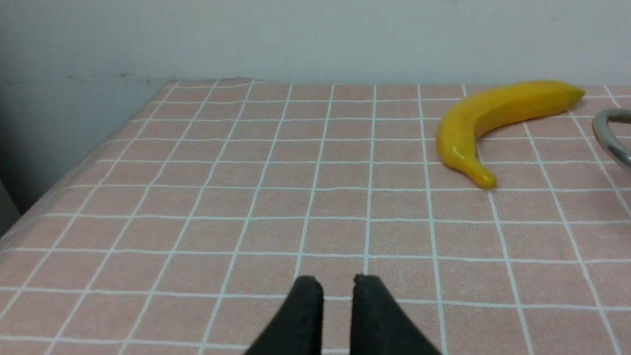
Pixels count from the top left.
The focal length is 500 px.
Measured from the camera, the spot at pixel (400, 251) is 34 cm away.
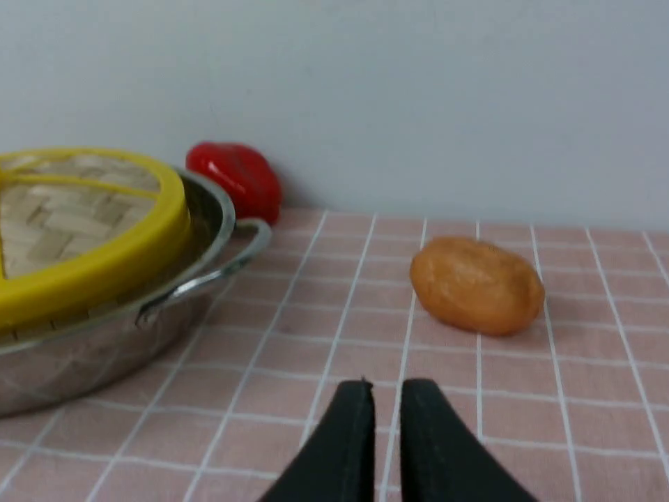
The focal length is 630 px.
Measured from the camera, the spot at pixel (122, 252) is 33 cm away.
